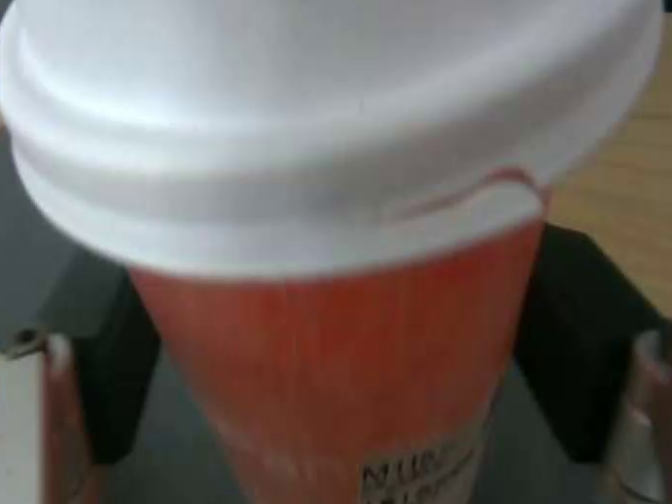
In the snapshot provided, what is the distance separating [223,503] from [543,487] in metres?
0.128

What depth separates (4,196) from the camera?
333mm

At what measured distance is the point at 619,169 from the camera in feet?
0.930

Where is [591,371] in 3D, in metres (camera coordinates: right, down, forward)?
(0.047, 0.016, 0.091)

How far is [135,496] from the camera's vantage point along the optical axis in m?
0.202

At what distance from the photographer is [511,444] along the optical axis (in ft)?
0.660

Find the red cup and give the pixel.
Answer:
(335, 359)

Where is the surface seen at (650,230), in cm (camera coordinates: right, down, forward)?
(16.2, -0.9, 25.7)

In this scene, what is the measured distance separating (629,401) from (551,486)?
0.377ft

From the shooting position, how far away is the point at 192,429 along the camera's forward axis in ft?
0.713

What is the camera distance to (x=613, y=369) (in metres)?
0.092

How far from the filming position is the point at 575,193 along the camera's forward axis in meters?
0.277

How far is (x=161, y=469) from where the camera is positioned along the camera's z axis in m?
0.208
